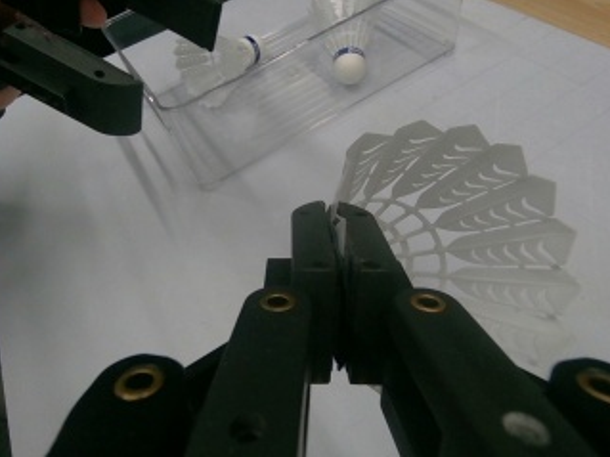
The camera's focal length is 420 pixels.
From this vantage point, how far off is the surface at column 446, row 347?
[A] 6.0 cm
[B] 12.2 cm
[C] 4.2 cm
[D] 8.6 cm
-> A
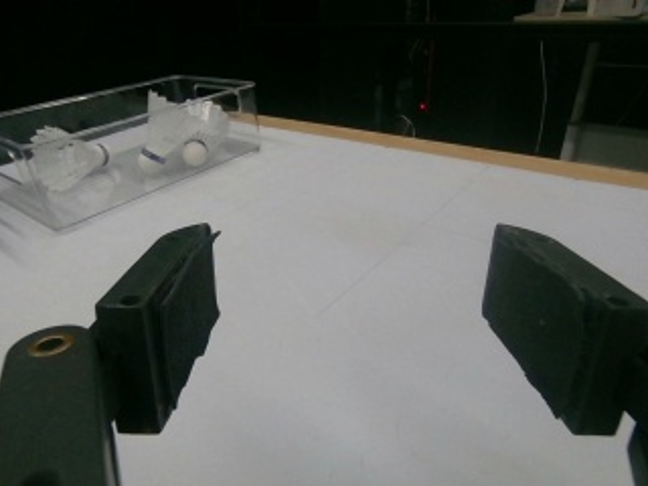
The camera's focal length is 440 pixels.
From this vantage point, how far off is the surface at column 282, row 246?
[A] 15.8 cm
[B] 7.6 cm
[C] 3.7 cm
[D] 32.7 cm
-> D
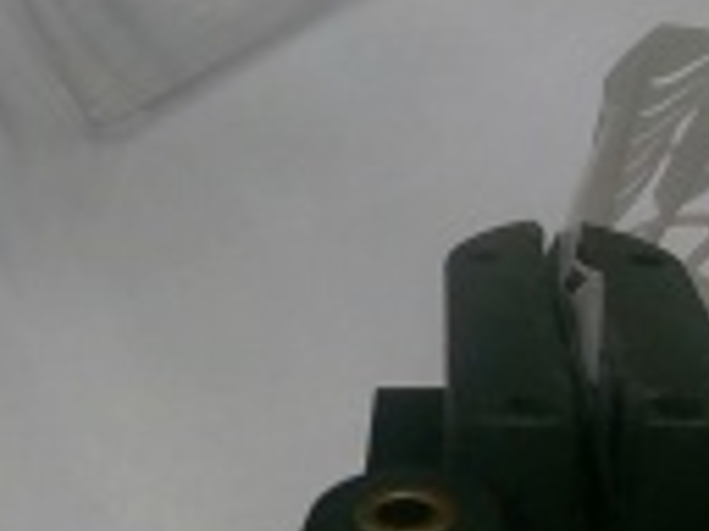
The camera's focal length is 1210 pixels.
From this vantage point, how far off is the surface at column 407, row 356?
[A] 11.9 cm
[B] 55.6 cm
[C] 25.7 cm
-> C
